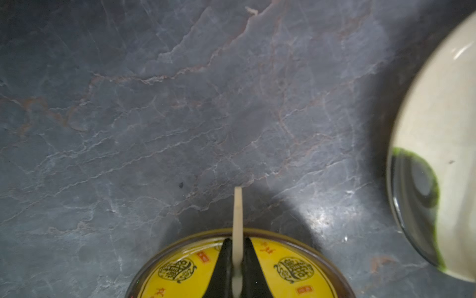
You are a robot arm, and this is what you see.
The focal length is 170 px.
how far to the cream plate at <432, 154> from the fingertips
Measure in inches.
5.0 in
